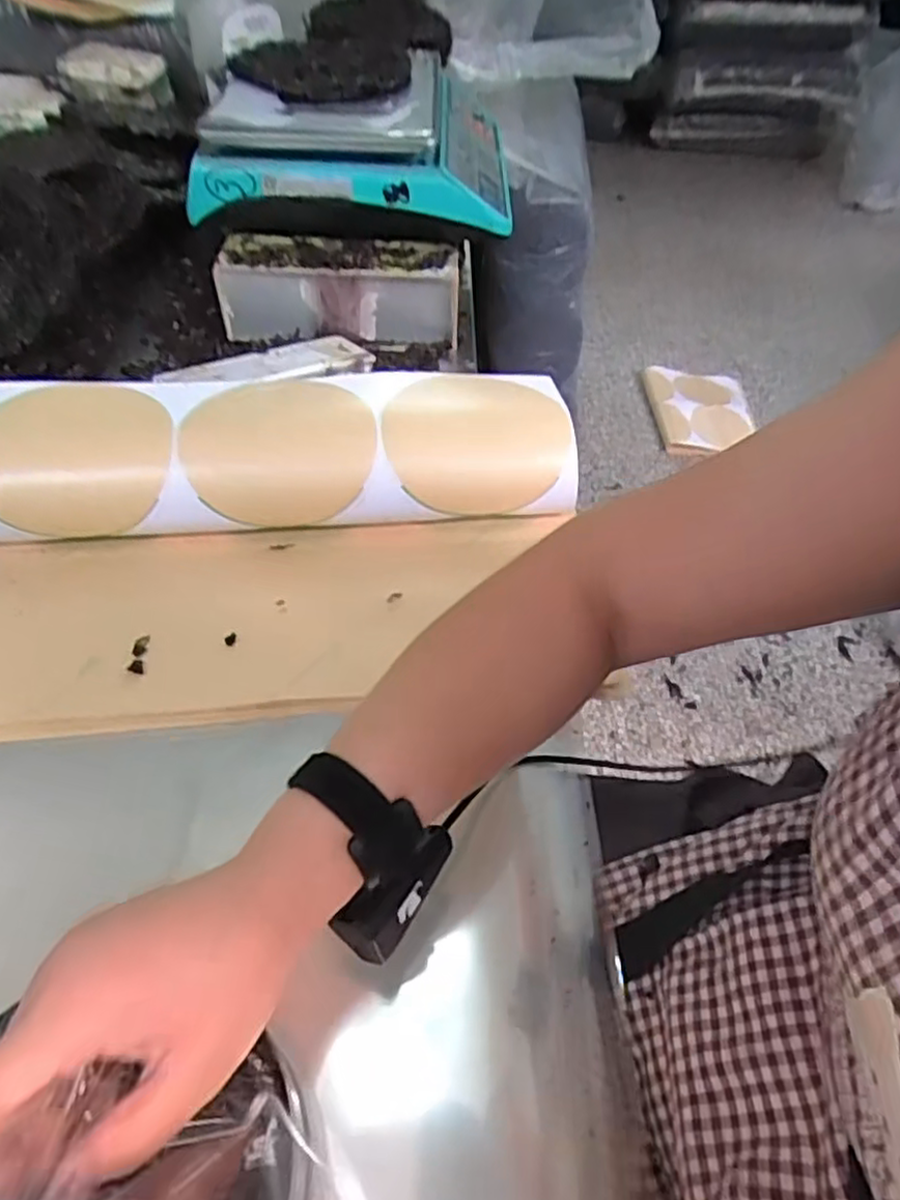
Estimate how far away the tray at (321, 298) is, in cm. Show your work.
Opposite edges: (215, 286), (459, 298)
Actual size ≈ 27.7 cm
Size in pixels = √((459 - 215)² + (298 - 286)²) = 244 px
Focal length ≈ 730 px
Depth = focal length · actual size / size in pixels = 730 · 27.7 / 244 = 82.9 cm
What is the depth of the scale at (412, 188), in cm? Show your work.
Opposite edges: (191, 163), (507, 176)
Actual size ≈ 37.1 cm
Size in pixels = √((507 - 191)² + (176 - 163)²) = 316 px
Depth = focal length · actual size / size in pixels = 730 · 37.1 / 316 = 85.7 cm
